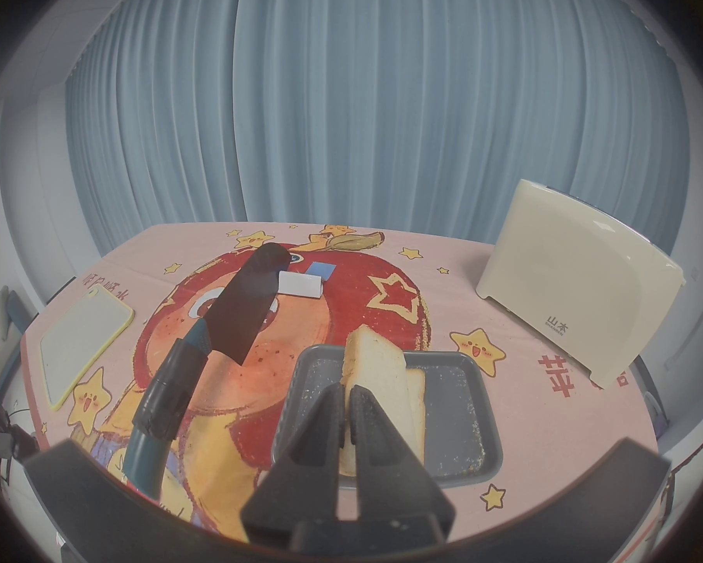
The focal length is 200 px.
Check which of the spot at pixel (237, 233) and the grey tray at (462, 443) is farther from the camera.
Answer:
The spot at pixel (237, 233)
Check which of the spot at pixel (321, 260) and the dark blade at (245, 303) is farther from the camera.
Answer:
The spot at pixel (321, 260)
Check which of the spot at pixel (514, 245) and the spot at pixel (479, 135) is farther from the camera.
Answer:
The spot at pixel (479, 135)
Check which of the spot at pixel (274, 124) and the spot at pixel (278, 240) is farther from the camera.
Answer:
The spot at pixel (274, 124)
Please tell me the depth of the spot at pixel (306, 149) as seen from the camera. Use centimeters. No need to be exact.
Answer:
81 centimeters
Estimate how far the grey tray at (462, 443) lies from the dark blade at (245, 303) in the physical scene. Use centimeters. No need to be exact.
Answer:
21 centimeters
